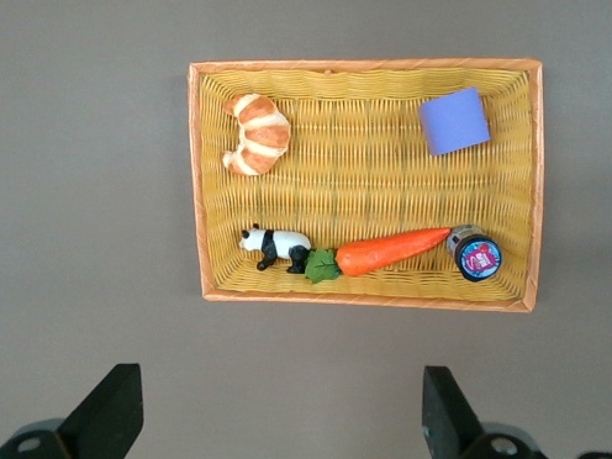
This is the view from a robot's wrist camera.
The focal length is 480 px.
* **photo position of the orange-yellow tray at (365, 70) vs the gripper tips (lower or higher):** Higher
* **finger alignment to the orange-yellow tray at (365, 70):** Right 2.7 in, then up 7.5 in
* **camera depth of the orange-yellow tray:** 21.1 in
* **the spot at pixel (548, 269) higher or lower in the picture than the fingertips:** Higher
